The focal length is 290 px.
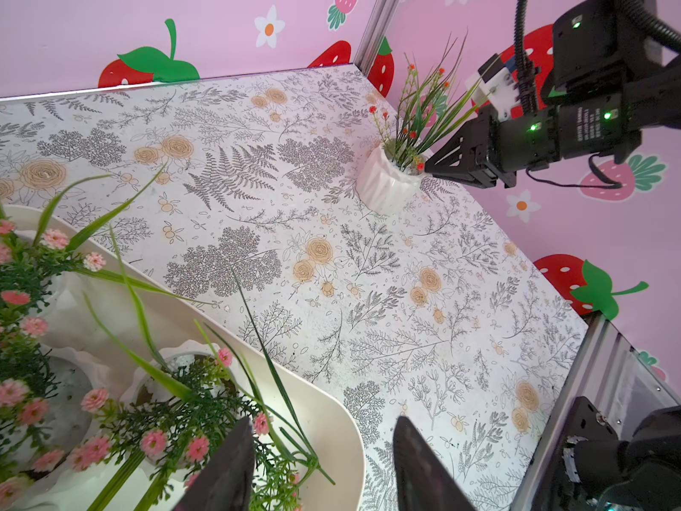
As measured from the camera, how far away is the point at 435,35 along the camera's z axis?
23.28 inches

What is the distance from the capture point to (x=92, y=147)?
34.2cm

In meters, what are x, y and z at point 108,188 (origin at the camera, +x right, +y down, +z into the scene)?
(-0.273, -0.074, 0.325)

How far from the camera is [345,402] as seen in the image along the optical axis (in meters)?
0.31

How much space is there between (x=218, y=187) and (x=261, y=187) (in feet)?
0.18

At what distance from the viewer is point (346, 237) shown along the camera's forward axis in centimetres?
41.8

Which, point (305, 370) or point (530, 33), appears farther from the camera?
point (530, 33)

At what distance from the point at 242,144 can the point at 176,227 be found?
0.17 meters

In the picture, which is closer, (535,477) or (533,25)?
(535,477)

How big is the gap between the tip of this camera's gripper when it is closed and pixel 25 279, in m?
0.18

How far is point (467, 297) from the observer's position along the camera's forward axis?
1.476ft

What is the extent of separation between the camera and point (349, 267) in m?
0.40

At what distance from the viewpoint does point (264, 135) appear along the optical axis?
0.46m

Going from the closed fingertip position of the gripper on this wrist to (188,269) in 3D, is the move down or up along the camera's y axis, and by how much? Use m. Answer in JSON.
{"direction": "up", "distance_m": 0.038}

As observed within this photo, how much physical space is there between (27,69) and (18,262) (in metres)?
0.36

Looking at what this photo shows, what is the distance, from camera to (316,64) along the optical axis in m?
0.64

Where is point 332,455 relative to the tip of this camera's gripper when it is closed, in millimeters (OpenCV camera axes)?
(-4, 116, 160)

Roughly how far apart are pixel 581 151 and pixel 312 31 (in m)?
0.52

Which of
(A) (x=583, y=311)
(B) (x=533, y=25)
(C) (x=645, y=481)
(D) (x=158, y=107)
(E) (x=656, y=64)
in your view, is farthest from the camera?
(A) (x=583, y=311)

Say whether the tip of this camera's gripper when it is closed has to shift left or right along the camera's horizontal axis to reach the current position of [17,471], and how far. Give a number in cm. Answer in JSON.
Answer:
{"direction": "left", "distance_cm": 13.7}

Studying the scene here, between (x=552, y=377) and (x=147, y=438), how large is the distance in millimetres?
525

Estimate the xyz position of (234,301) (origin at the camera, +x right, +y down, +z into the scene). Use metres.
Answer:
(-0.122, 0.049, 0.318)

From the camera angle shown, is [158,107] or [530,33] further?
[530,33]

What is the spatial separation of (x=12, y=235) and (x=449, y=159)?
41.4cm

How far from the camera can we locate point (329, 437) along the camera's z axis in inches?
10.05

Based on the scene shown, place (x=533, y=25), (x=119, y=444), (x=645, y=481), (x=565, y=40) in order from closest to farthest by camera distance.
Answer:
(x=119, y=444) < (x=565, y=40) < (x=645, y=481) < (x=533, y=25)

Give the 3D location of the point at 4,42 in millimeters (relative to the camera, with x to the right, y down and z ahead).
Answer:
(-380, -226, 313)
